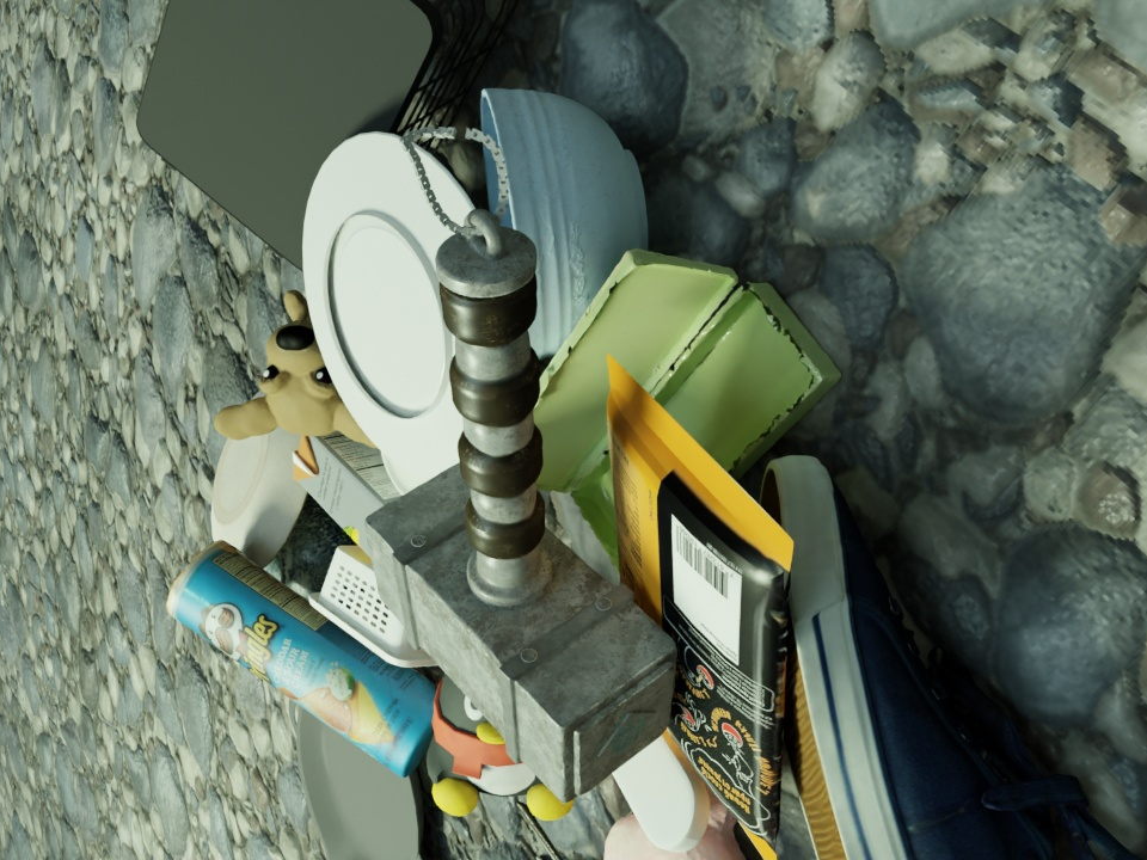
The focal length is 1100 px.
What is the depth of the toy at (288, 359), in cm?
80.6
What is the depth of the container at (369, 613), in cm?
80.6
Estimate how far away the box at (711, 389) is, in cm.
59.4
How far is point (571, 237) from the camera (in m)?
0.558
